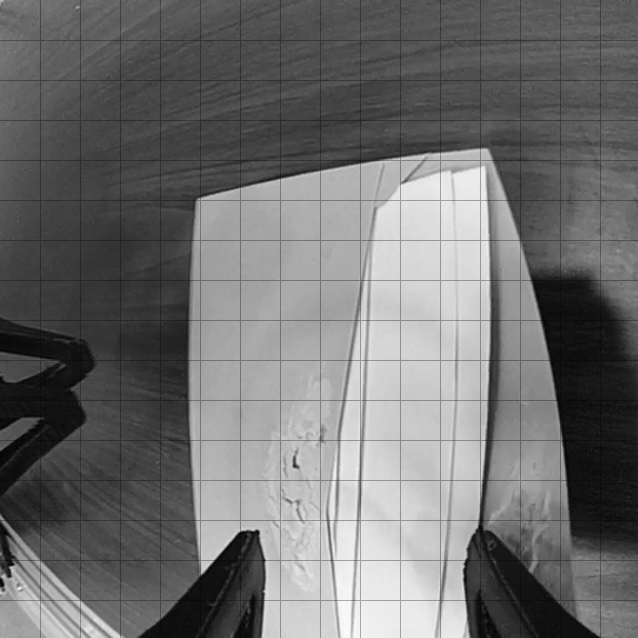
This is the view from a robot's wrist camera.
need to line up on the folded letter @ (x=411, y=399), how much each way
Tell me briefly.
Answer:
Shift 1.4 centimeters right and 1.2 centimeters up.
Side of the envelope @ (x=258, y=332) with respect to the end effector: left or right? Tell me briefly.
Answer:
I'd say left.
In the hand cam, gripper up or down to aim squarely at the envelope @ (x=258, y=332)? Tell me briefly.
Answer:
I'd say up.
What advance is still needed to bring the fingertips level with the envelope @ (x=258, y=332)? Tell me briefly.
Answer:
About 8.6 centimeters along the axis.
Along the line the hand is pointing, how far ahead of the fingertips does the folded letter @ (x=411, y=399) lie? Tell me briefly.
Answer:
The folded letter @ (x=411, y=399): 4.8 centimeters.
